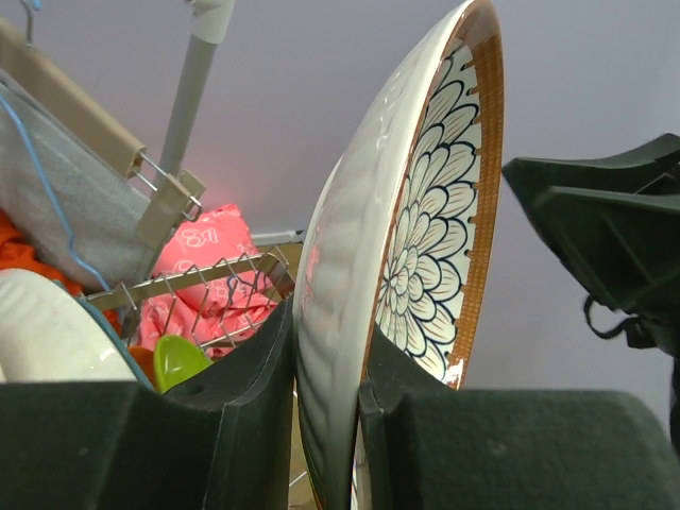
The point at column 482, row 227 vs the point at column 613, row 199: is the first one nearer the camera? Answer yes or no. no
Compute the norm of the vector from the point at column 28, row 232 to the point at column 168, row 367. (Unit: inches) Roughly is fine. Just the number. 7
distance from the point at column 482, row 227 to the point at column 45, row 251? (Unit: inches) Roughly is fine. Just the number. 14
